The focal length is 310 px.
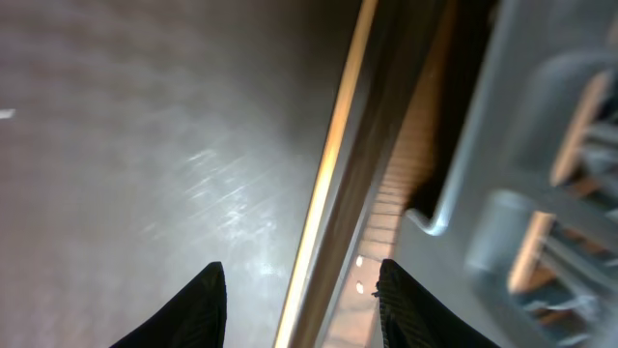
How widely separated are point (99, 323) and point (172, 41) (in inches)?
6.32

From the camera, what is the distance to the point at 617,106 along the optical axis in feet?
0.243

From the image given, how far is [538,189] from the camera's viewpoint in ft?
0.291

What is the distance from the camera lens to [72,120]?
0.137m

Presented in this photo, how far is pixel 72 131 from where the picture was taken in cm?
13.9

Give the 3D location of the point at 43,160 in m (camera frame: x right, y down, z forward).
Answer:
(-0.121, -0.005, 0.143)

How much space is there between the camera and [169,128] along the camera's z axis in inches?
5.48

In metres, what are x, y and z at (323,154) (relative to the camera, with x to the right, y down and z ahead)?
(0.008, -0.008, 0.145)

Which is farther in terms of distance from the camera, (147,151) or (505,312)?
(147,151)

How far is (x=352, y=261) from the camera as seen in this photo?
0.165 metres

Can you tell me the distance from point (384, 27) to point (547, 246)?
0.096 meters

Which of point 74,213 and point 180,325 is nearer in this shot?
point 180,325

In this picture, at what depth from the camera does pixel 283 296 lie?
6.72 inches

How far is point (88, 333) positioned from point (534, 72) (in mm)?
243

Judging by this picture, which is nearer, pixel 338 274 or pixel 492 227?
pixel 492 227

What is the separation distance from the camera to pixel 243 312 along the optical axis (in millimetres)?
175
